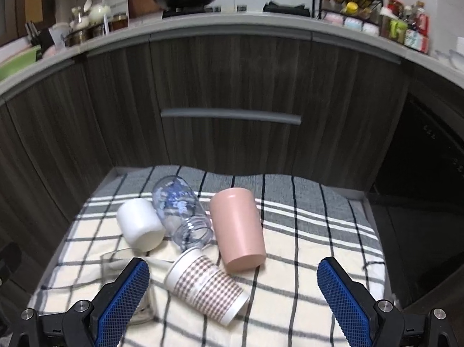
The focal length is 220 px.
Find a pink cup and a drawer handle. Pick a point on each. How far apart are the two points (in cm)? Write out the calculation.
Pink cup: at (239, 230), depth ≈ 29.8 cm
Drawer handle: at (232, 115), depth ≈ 85.1 cm
Difference in the image plane ≈ 37.8 cm
Depth difference = 85.1 - 29.8 = 55.3 cm
Total distance = sqrt(difference in the image plane^2 + depth difference^2) = sqrt(37.8^2 + 55.3^2) = 67.0 cm
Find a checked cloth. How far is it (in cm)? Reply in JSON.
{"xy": [266, 346], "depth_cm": 23.6}
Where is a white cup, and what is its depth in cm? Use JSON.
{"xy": [140, 225], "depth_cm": 30.5}
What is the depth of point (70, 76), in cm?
67.3
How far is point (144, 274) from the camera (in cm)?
10.6
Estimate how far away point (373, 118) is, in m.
0.724
